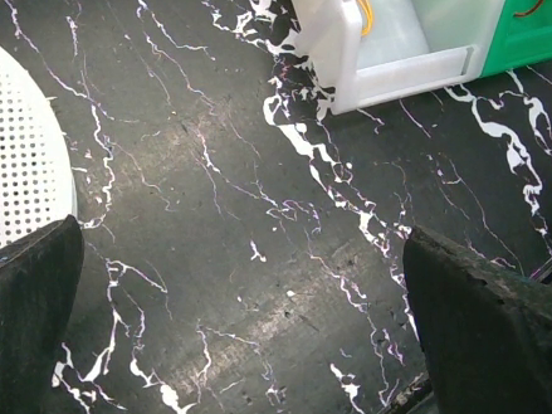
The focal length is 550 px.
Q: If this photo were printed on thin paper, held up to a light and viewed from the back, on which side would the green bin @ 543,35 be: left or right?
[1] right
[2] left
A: 2
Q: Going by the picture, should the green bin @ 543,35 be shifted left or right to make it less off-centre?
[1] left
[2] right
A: 1
